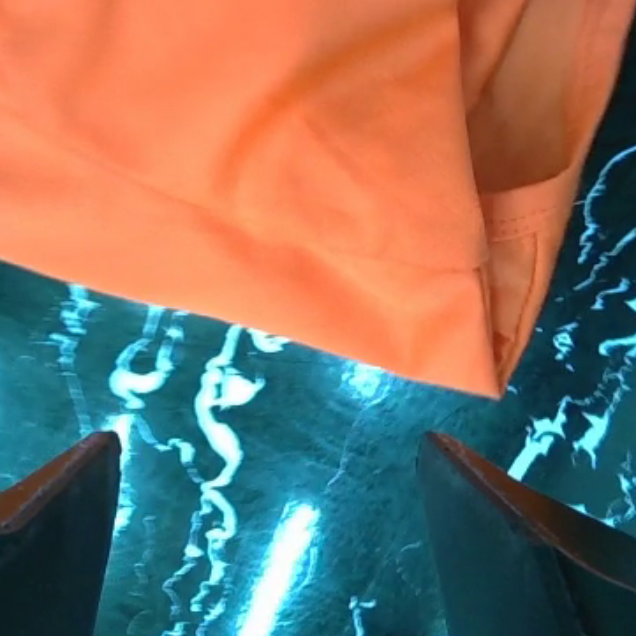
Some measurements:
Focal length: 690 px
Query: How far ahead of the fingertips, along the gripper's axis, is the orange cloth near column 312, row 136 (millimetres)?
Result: 106 mm
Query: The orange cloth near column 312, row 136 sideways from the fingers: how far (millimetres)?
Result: right by 14 mm
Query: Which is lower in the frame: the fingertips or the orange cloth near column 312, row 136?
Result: the fingertips
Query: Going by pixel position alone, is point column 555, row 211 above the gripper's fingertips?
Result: yes
